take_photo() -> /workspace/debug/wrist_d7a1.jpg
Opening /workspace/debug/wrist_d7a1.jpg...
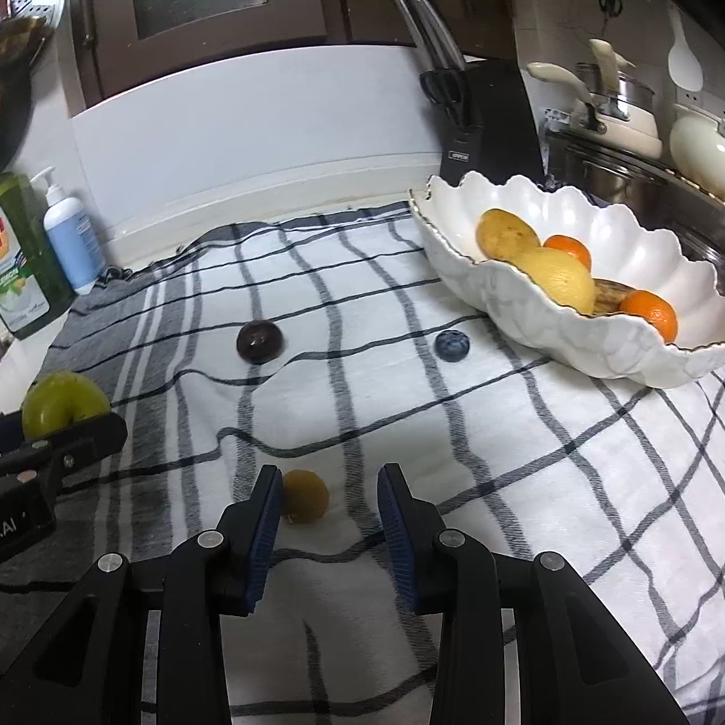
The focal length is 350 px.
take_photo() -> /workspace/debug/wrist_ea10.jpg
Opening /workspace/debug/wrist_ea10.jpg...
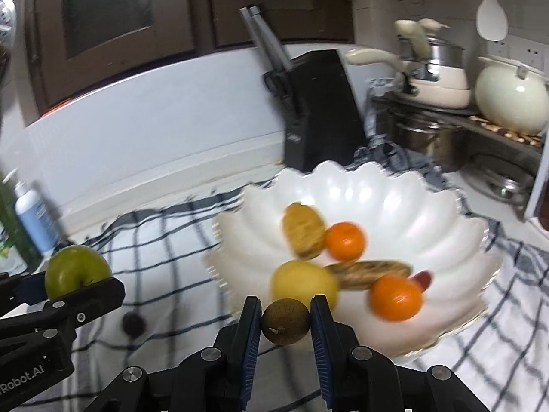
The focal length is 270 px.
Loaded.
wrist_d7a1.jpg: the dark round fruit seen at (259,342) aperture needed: 0.031m.
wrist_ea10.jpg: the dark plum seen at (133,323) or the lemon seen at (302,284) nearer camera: The lemon.
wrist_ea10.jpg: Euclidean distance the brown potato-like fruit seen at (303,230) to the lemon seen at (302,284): 0.099m.
